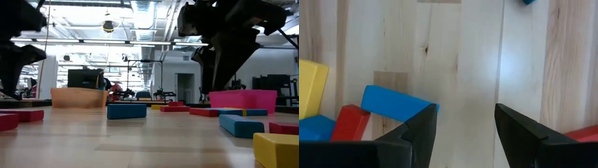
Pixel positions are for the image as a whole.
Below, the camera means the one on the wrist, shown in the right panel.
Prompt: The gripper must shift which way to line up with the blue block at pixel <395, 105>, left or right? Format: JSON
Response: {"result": "left"}

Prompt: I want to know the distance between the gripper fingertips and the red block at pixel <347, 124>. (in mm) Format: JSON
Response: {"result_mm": 122}

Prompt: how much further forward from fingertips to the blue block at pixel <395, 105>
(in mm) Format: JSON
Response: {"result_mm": 35}

